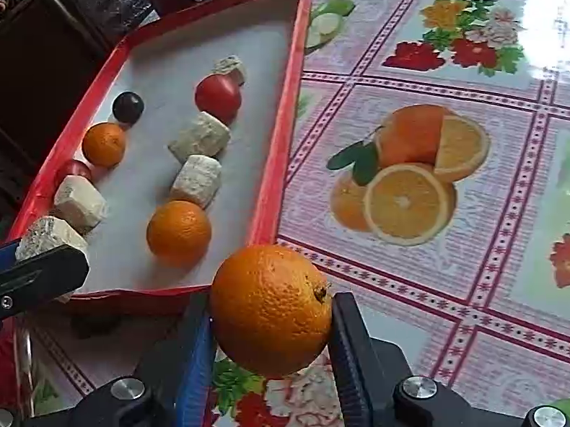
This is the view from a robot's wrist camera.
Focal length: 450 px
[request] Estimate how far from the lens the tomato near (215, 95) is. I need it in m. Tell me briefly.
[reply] The tomato near (215, 95) lies at roughly 0.291 metres from the camera.
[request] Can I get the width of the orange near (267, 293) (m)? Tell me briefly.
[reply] The true width of the orange near (267, 293) is 0.031 metres.
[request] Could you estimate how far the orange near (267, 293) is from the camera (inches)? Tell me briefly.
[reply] Seen from the camera, the orange near (267, 293) lies at a depth of 4.2 inches.
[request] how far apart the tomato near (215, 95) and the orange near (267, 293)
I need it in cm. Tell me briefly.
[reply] The tomato near (215, 95) and the orange near (267, 293) sit about 20.7 centimetres from each other.
